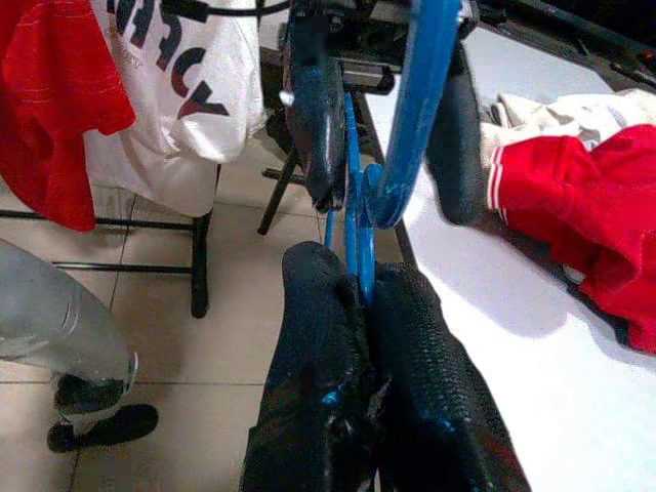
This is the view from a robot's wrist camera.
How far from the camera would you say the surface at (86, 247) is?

around 103.1cm

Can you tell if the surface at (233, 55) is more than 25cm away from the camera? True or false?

true

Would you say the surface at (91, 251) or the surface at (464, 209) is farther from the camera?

the surface at (91, 251)

